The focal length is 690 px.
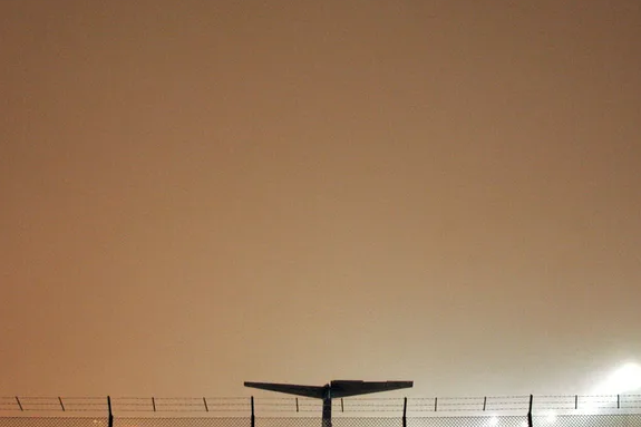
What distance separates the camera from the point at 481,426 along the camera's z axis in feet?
65.5

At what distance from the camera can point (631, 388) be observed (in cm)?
6708

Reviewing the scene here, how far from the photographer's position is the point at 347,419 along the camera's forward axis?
629 inches

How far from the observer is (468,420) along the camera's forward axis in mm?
17263

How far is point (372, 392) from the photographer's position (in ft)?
85.0

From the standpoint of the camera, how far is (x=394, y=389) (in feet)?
82.3
